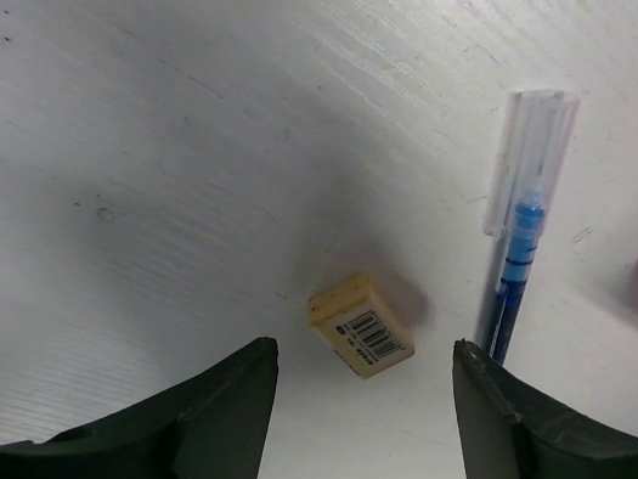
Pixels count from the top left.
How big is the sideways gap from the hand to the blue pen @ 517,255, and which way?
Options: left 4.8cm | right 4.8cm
right 4.8cm
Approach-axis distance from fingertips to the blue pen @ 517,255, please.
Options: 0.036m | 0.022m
0.022m
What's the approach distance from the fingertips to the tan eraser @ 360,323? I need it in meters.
0.006m.
